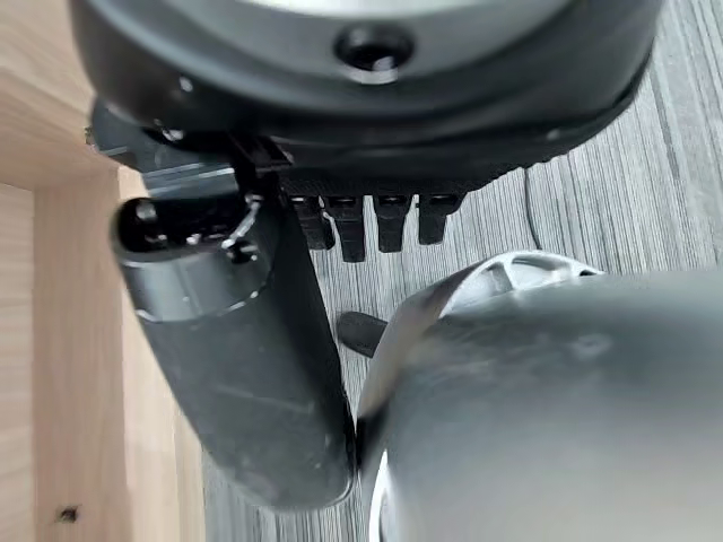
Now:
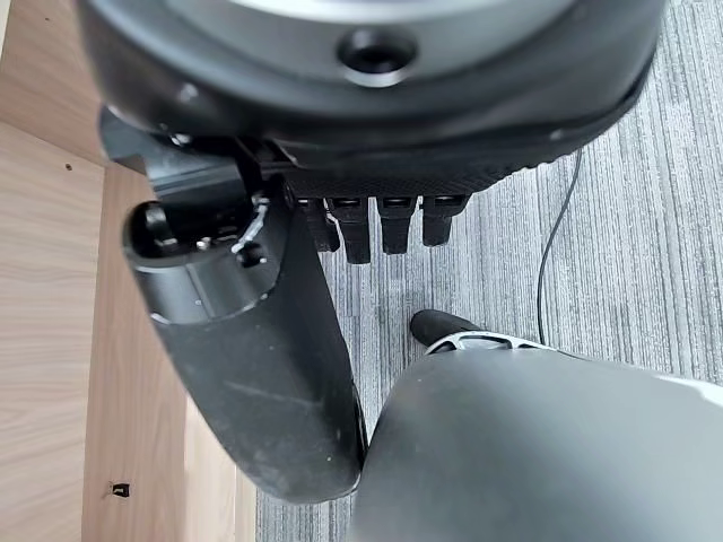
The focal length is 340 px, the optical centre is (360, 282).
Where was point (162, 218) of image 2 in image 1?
on the gripper
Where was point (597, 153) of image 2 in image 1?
hidden
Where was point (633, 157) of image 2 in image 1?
hidden
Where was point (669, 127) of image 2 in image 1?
hidden
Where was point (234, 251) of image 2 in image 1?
moved
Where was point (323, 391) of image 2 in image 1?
on the gripper
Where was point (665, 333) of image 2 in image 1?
hidden
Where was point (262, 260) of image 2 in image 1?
moved
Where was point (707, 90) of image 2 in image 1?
hidden
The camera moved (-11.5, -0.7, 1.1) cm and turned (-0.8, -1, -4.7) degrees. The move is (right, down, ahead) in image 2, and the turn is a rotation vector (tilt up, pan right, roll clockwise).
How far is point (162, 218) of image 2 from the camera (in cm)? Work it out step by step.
Match in image 1: it moves with the camera, so can't triangulate
Depth by eye ≈ 6.1 cm
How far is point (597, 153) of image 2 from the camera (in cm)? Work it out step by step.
Match in image 1: hidden, so can't triangulate
Depth by eye ≈ 55.0 cm
